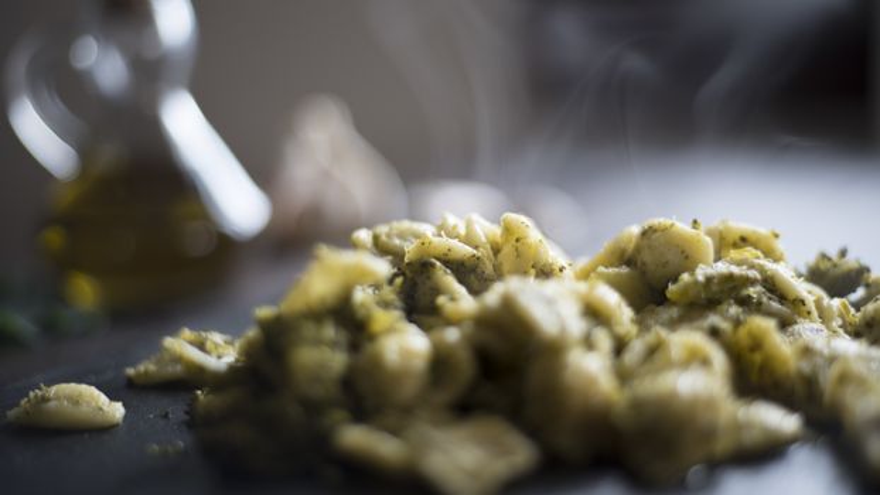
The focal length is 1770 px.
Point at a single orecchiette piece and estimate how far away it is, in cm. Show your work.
Location: (67, 409)
Edge pixels: (6, 413), (125, 409)
Apparent size = sqrt((125 - 6)^2 + (413 - 409)^2) = 119 px
Actual size ≈ 2.2 cm
Depth = focal length * actual size / apparent size = 1770 * 2.2 / 119 = 32.7 cm
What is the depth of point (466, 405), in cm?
30.7
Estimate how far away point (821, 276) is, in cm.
36.3
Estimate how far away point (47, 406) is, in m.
0.327
